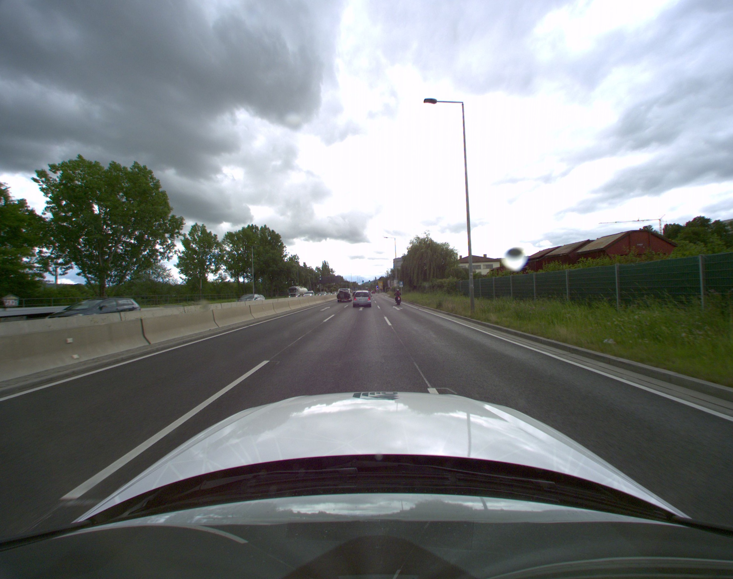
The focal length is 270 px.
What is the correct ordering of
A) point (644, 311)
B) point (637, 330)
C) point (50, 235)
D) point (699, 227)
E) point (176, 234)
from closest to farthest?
point (637, 330), point (644, 311), point (50, 235), point (176, 234), point (699, 227)

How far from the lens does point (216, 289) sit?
63.3 m

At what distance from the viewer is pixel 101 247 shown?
31.2 m

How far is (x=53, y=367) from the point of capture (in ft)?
17.3

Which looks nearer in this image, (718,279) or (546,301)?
(718,279)

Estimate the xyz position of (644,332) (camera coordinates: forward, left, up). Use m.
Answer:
(6.70, -6.67, -1.07)

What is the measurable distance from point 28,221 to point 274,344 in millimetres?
31054

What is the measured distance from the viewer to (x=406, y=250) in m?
54.6

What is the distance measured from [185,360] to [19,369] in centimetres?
242

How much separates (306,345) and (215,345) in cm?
266

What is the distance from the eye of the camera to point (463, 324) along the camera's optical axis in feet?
38.9

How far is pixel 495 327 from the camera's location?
10441mm

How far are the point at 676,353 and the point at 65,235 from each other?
148 feet

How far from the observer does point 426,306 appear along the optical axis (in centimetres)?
2432

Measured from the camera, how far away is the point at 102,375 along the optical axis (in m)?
5.02

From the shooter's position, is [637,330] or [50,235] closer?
[637,330]

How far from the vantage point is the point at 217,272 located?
172 ft

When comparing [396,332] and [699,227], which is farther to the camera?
[699,227]

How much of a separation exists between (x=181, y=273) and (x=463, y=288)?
162 feet

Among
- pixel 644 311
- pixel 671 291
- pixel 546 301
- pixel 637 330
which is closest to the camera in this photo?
pixel 637 330

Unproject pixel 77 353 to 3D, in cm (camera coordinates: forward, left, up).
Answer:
(584, 626, -138)

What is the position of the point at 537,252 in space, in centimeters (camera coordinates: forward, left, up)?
(2065, -1250, 262)

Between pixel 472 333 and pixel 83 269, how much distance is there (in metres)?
41.7
